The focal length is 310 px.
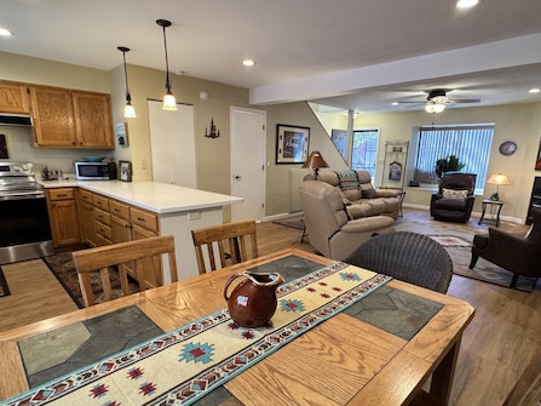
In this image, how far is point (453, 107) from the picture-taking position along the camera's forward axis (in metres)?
6.97

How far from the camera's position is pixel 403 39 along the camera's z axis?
3.06 metres

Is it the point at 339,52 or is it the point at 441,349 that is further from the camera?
the point at 339,52

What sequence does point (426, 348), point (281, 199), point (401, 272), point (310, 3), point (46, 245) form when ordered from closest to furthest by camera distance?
point (426, 348)
point (401, 272)
point (310, 3)
point (46, 245)
point (281, 199)

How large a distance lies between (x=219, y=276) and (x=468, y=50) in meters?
3.38

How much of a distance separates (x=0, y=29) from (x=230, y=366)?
3.91m

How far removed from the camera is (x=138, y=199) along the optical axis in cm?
284

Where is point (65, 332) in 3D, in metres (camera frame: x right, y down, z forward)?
(-0.68, 0.43, 1.00)

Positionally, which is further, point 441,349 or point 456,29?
point 456,29

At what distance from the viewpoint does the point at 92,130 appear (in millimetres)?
4449

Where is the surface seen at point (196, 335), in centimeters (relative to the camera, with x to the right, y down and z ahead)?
(-24, 44, 100)

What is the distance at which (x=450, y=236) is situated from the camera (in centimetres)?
521

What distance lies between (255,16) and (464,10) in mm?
1582

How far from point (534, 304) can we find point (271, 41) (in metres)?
3.58

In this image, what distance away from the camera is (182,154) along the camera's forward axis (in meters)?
4.78

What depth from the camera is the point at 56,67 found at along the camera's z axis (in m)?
4.16

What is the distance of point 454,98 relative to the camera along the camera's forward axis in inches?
232

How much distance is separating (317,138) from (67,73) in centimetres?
463

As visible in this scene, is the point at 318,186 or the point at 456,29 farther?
the point at 318,186

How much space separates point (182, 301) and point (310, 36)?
2.76 metres

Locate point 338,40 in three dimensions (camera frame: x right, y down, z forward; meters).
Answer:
(0.66, -1.54, 3.13)

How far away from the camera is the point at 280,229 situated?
550 centimetres

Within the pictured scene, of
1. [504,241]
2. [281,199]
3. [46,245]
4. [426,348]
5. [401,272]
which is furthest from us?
[281,199]
